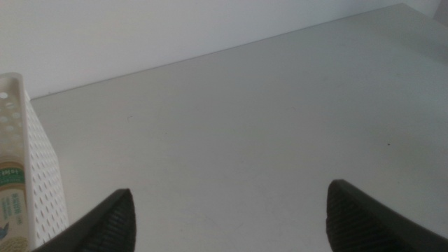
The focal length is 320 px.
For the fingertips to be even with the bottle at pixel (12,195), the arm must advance 20.3 cm.
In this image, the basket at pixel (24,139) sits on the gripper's left.
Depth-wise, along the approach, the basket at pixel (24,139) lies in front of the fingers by 18.9 cm.
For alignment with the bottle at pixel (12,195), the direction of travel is left.
